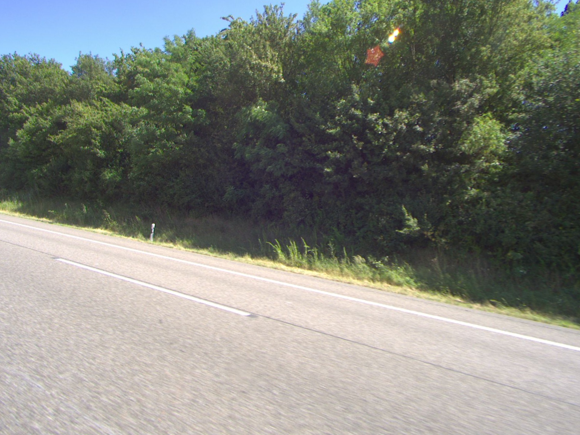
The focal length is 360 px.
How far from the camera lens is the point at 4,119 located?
127 feet

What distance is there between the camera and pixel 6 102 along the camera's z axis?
37.9 meters

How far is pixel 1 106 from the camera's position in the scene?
3697 centimetres

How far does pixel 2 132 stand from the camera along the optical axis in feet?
127
